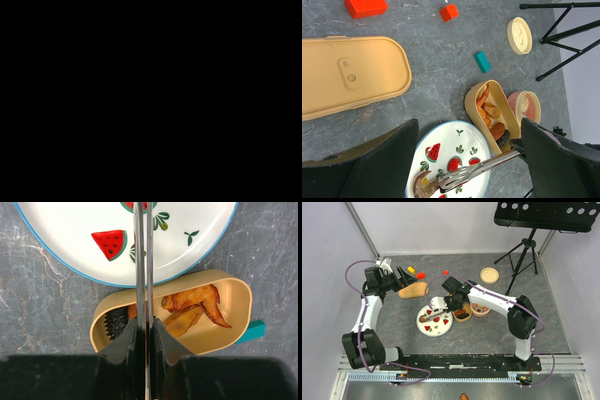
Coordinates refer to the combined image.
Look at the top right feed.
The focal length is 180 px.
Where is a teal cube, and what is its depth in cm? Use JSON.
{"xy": [482, 62], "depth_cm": 44.3}
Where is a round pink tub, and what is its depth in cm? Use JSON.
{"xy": [525, 107], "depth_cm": 52.1}
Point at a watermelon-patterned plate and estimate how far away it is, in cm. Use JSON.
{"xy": [469, 142], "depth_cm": 39.9}
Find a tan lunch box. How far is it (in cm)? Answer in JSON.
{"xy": [510, 114], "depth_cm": 46.7}
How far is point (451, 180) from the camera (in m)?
0.318
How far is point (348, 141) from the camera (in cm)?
25.6
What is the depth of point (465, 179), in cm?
31.9
